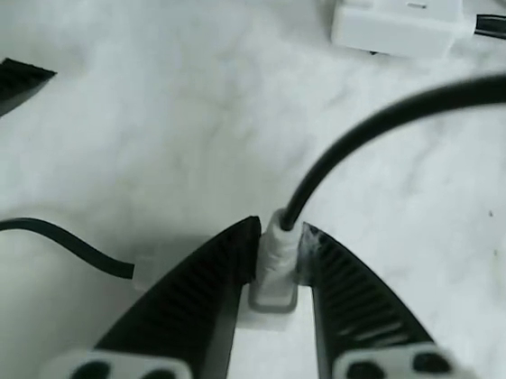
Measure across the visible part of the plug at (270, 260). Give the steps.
True span ~ 1.3 cm
Opposite edges: (256, 259), (296, 262)
Apparent span = sqrt((296 - 256)**2 + (262 - 259)**2) = 40 px
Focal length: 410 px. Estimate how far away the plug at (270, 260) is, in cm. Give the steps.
Depth = focal length * true span / apparent span = 410 * 1.3 / 40 = 13.3 cm
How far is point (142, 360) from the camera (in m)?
0.076
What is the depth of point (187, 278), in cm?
10.3
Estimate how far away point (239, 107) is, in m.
0.200
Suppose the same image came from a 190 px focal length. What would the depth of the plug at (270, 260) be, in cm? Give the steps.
Depth = focal length * true span / apparent span = 190 * 1.3 / 40 = 6.2 cm
